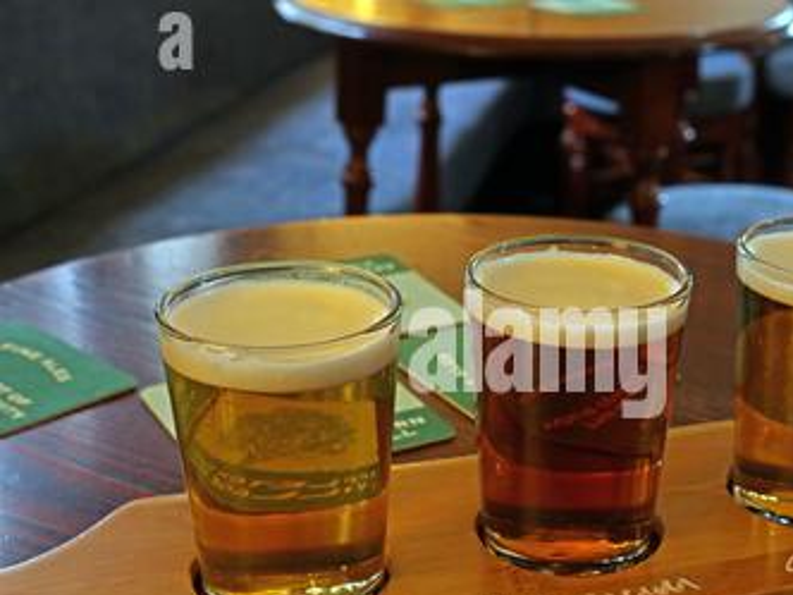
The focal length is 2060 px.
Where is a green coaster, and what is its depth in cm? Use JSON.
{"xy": [402, 428], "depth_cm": 67.0}
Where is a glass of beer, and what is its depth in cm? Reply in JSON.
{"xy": [283, 428], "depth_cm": 53.3}
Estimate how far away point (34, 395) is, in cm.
68.4
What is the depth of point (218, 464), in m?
0.54
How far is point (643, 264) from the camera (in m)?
0.60
